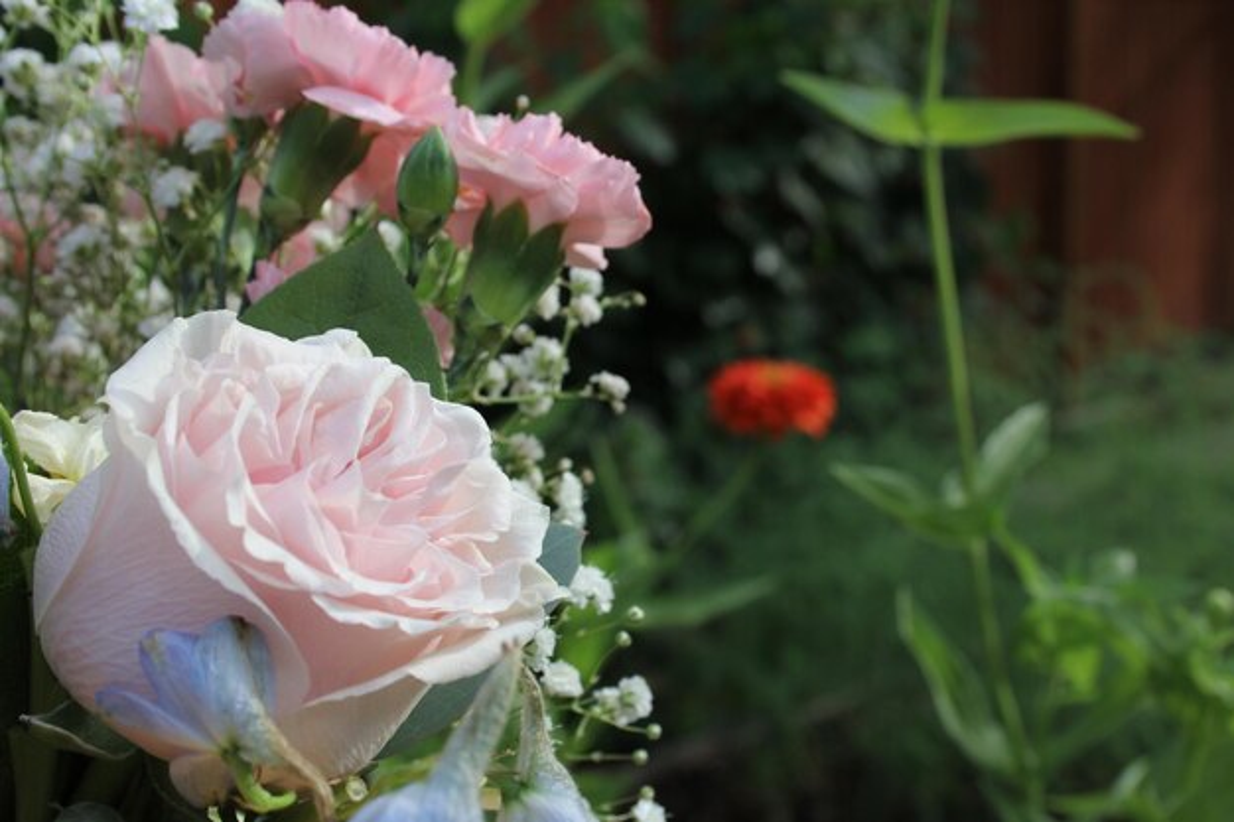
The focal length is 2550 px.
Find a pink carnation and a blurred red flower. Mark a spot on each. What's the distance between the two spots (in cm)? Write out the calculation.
Pink carnation: pixel (545, 184), depth ≈ 50.9 cm
Blurred red flower: pixel (773, 399), depth ≈ 113.1 cm
Gap in the image plane ≈ 9.3 cm
Depth gap = 113.1 − 50.9 = 62.2 cm
Distance = √(gap in the image plane² + depth gap²) = √(9.3² + 62.2²) = 62.9 cm
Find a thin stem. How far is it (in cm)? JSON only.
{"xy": [949, 312], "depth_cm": 91.6}
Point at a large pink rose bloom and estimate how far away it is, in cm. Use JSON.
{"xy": [290, 537], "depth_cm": 44.2}
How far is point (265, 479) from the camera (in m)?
0.449
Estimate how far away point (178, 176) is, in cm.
55.3
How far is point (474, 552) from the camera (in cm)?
45.9
